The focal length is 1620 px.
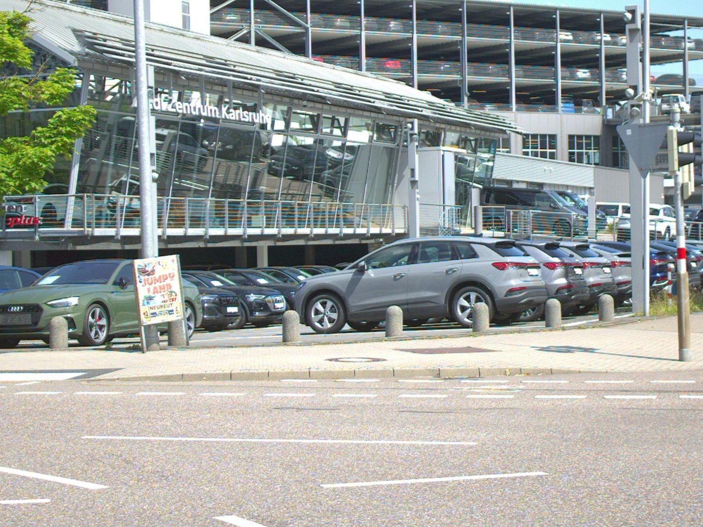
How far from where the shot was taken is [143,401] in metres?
16.7

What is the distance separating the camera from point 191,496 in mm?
10070

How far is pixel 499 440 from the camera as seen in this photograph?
12818 millimetres

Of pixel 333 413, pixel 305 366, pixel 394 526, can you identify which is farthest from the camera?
pixel 305 366

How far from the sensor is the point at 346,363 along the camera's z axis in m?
20.5

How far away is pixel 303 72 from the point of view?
5510cm

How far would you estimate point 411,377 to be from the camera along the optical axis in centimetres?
1914

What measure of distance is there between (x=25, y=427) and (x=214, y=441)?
219cm

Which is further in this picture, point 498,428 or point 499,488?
point 498,428

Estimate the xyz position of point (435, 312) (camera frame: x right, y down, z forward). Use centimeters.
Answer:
(145, 85, 2806)

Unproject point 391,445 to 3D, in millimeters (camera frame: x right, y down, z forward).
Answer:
(311, 1404, 12566)

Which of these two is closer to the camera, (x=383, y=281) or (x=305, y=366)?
(x=305, y=366)

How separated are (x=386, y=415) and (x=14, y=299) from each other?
37.6ft

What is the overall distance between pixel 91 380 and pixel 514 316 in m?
11.4

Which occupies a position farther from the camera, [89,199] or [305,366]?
[89,199]

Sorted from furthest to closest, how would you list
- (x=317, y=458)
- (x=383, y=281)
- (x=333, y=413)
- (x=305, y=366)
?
(x=383, y=281) > (x=305, y=366) > (x=333, y=413) > (x=317, y=458)

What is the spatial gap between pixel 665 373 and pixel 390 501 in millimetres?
11054

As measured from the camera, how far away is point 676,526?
28.4ft

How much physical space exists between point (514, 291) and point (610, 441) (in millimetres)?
14772

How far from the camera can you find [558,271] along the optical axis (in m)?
30.0

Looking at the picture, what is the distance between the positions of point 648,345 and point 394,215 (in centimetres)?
3744

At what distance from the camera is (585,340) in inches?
945

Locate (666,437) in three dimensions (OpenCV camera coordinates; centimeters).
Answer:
(250, 137, 1284)
